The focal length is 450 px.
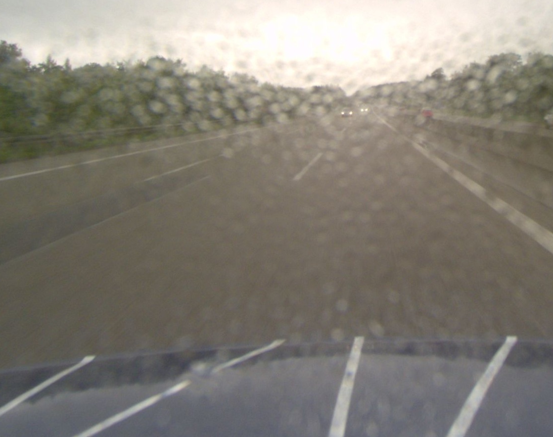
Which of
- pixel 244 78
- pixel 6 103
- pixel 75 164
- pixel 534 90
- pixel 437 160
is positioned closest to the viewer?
pixel 437 160

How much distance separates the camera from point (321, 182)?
33.8ft

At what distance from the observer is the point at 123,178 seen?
12.6 meters

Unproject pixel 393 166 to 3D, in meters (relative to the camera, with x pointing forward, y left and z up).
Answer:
(11.80, -3.19, 1.35)

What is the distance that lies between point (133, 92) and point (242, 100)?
27.7 m

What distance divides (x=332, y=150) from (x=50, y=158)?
35.1 ft

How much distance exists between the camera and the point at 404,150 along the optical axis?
1561 centimetres

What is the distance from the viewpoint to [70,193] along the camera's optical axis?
10.8 metres

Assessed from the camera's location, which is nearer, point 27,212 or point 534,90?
point 27,212

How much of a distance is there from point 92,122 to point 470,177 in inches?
1002

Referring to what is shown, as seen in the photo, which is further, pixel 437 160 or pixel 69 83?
pixel 69 83

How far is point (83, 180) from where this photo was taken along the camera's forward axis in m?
12.5

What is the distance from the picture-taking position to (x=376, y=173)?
10.8 m

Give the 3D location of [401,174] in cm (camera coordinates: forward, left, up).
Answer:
(1051, -304, 101)

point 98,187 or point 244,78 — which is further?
point 244,78

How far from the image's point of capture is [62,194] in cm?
1080

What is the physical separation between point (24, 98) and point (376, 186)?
28.1m

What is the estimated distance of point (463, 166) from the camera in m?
11.2

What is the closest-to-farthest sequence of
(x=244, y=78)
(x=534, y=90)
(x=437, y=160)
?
1. (x=437, y=160)
2. (x=244, y=78)
3. (x=534, y=90)

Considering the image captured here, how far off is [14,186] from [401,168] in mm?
9340

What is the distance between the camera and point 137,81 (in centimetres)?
3992

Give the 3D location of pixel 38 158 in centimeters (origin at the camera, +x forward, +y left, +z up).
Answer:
(1860, 858, 245)

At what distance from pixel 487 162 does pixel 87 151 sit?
16813 mm
